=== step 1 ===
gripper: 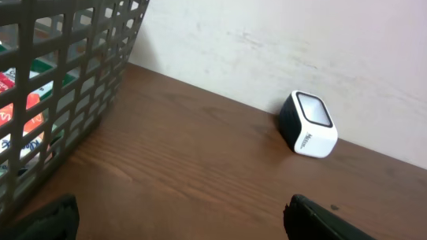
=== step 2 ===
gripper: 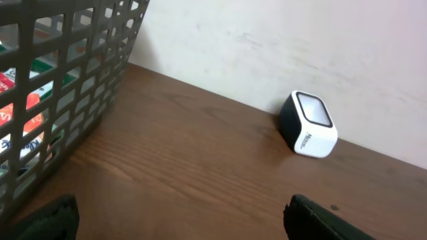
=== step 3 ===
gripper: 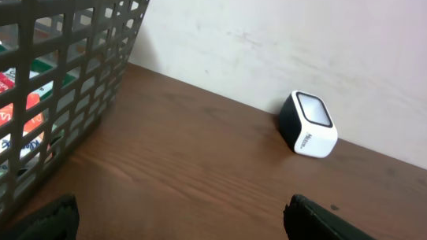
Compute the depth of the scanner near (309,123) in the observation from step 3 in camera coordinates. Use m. 0.490 metres
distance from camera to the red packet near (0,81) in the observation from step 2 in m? 0.294 metres
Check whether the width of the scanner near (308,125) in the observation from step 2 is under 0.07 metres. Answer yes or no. no
